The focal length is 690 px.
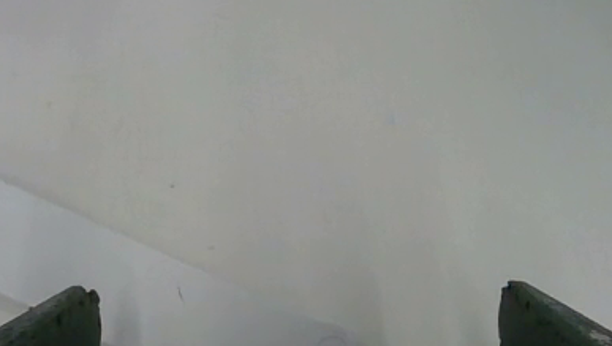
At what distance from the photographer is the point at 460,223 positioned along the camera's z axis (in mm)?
218

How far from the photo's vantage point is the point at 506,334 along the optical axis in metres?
0.143

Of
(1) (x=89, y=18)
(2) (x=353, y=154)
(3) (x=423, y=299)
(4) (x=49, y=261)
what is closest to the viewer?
(4) (x=49, y=261)

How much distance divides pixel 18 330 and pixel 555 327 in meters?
0.092

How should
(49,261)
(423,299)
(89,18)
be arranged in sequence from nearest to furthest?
(49,261) → (423,299) → (89,18)

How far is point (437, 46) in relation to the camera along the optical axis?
25.7cm

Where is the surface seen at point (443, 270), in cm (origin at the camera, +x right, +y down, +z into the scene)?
(4.2, 3.0, 20.9)

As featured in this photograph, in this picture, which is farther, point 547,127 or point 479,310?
point 547,127

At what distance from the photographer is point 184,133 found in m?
0.231

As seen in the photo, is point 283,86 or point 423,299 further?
point 283,86

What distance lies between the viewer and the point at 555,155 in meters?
0.234

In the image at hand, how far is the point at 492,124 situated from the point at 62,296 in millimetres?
159

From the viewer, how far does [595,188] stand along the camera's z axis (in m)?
0.228

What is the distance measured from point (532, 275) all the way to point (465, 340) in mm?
32

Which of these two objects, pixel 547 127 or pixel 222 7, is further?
pixel 222 7

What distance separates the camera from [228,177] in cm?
22.3

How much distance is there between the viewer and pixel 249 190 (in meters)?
0.221

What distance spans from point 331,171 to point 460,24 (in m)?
0.084

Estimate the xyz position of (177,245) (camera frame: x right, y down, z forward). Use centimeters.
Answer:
(-3.9, 2.2, 20.9)

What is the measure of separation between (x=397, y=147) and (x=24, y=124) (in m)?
0.125

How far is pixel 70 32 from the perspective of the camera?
0.251 m

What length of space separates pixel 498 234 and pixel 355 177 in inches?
1.95

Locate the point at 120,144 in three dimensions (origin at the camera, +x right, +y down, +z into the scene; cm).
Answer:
(-6.1, -0.9, 22.7)
